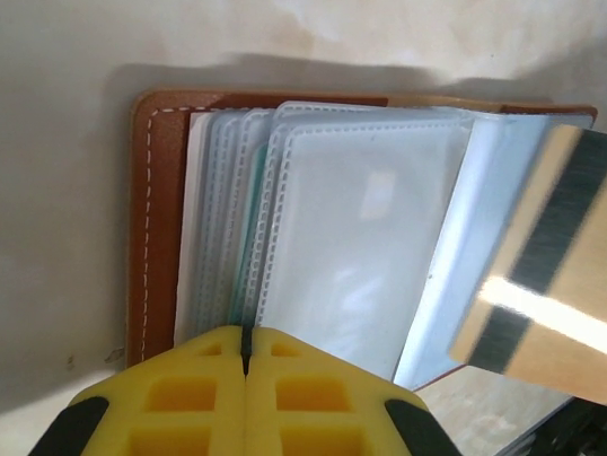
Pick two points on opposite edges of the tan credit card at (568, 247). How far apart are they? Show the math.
True size ≈ 8.3 cm
Edges: (529, 381), (602, 133)
Size in pixels = √((602 - 529)² + (381 - 133)²) = 259 px
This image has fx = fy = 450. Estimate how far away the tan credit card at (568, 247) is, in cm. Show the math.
Depth = focal length × true size / size in pixels = 450 × 8.3 / 259 = 14.4 cm
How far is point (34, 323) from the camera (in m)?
0.082
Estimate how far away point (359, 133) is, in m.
0.087
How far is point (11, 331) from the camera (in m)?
0.080
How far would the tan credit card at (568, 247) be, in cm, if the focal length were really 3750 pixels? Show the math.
Depth = focal length × true size / size in pixels = 3750 × 8.3 / 259 = 120.2 cm
